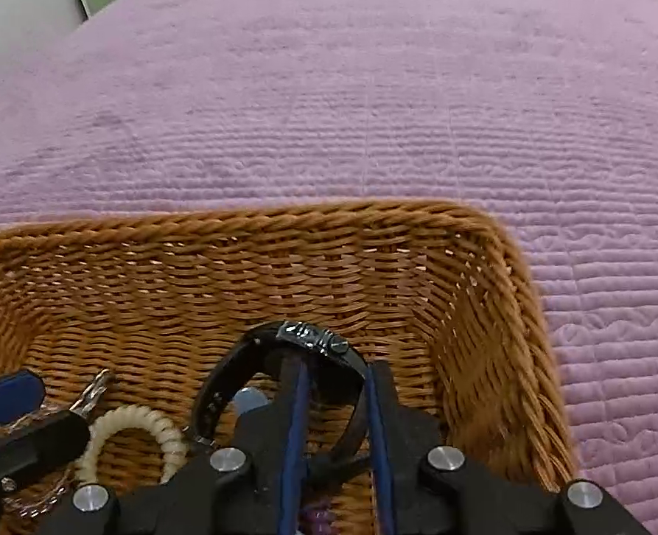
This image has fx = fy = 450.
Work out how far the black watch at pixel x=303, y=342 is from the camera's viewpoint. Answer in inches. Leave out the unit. 6.2
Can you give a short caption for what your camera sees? Gripper reaching into a basket of accessories
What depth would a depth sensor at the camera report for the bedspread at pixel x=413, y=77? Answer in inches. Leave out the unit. 15.3
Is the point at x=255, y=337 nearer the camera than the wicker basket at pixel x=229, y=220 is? yep
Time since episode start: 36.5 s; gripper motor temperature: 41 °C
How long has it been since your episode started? 36.5 s
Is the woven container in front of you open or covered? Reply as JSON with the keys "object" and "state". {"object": "woven container", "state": "open"}
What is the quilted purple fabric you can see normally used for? It is normally used to cover a bed.
